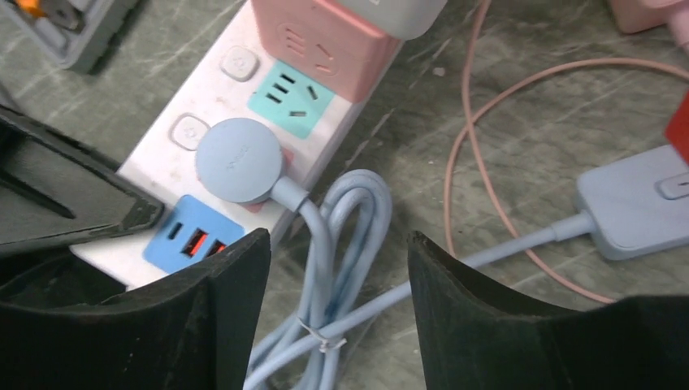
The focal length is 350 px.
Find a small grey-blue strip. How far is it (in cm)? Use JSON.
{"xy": [642, 203], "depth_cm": 16.5}
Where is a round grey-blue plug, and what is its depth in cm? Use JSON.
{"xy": [240, 160], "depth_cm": 14.9}
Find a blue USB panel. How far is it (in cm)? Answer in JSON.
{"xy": [193, 241], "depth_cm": 15.7}
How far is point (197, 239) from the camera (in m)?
0.157
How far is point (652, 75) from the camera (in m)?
0.196
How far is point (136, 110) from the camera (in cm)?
30.7
